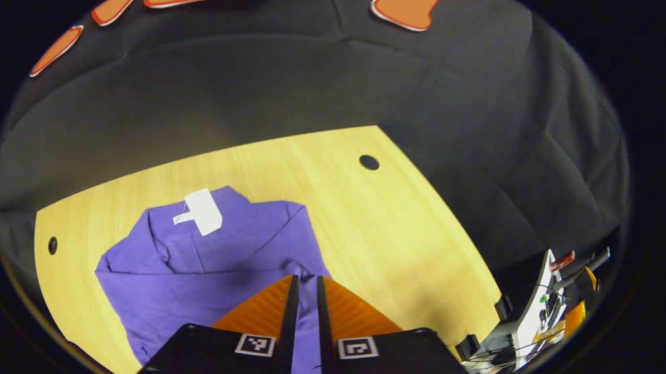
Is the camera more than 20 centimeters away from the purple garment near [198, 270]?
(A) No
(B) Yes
B
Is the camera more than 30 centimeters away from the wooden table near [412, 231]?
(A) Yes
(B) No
A
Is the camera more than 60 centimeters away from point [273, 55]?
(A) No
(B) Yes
A
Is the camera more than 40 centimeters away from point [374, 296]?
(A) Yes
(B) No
B
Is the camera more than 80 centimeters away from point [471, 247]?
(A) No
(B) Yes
A
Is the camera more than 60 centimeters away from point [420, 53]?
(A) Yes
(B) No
B
